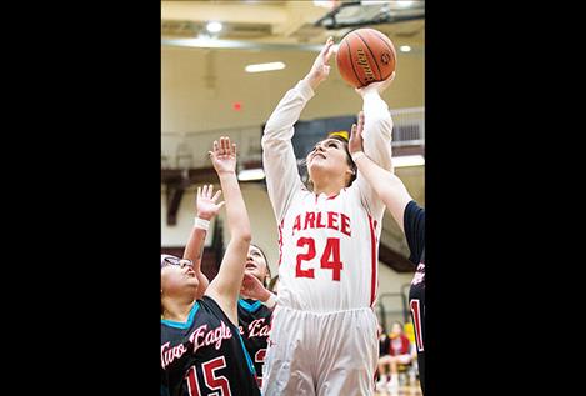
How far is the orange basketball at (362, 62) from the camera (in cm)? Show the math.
Endpoints: (335, 58), (396, 58)
Actual size ≈ 26.9 cm
Size in the image = 396 - 335 = 61 px
Focal length ≈ 970 px
Distance = focal length × actual size / size in the image = 970 × 26.9 / 61 = 427.8 cm
